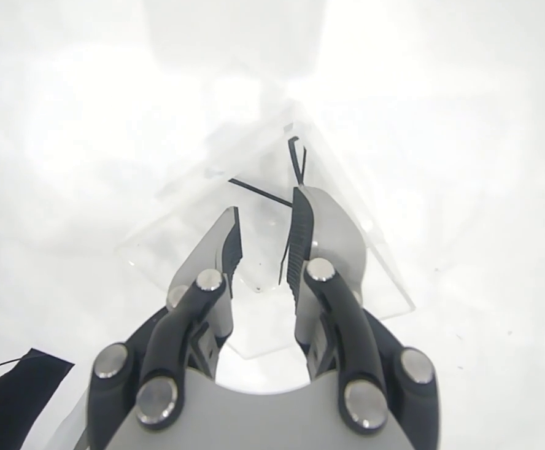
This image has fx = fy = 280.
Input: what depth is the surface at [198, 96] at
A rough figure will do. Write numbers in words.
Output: eleven centimetres
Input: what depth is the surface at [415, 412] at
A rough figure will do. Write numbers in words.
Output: seven centimetres
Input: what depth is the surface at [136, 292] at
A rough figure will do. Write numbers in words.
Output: nineteen centimetres
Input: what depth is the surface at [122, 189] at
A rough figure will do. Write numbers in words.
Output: fourteen centimetres
